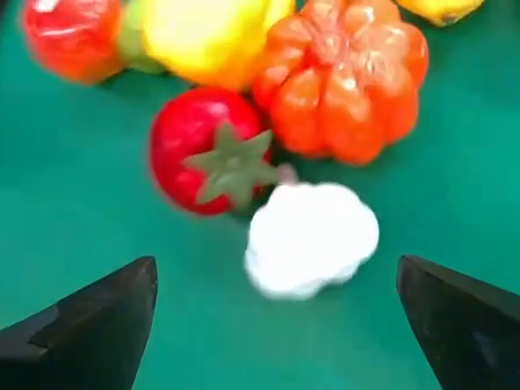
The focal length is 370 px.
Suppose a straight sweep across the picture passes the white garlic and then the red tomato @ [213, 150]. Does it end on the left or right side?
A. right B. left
B.
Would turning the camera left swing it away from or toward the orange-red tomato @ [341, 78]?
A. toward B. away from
B.
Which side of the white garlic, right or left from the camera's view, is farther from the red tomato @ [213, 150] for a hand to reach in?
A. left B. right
B.
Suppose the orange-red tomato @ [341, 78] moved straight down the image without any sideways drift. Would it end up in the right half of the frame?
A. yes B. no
A.
